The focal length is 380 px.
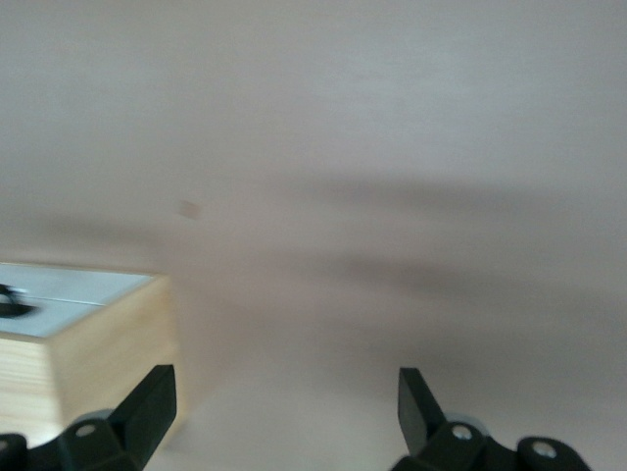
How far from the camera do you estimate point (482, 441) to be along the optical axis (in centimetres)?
10.1

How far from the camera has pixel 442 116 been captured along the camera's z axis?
413mm

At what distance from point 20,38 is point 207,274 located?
0.415m

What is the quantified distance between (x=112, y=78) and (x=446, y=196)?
1.499 feet

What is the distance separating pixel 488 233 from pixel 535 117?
0.131 metres

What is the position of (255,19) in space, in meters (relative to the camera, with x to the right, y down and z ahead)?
(-0.070, -0.251, 0.435)

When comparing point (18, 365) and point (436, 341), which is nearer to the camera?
point (18, 365)

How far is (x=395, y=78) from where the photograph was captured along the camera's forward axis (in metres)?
0.415

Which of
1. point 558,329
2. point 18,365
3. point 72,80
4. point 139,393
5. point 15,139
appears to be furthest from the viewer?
point 15,139

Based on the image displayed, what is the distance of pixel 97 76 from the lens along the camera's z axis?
1.658 feet

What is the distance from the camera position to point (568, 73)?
1.228 feet

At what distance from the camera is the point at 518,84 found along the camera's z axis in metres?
0.388

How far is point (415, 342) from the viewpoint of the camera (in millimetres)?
493

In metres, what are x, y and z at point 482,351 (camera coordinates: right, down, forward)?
(0.209, 0.144, 0.474)

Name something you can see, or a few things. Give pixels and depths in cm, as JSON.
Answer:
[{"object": "cabinet", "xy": [94, 339], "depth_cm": 44.0}]

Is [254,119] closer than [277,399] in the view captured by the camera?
Yes

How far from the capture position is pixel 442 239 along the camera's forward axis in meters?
0.449

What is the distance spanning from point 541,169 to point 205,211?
41.1cm
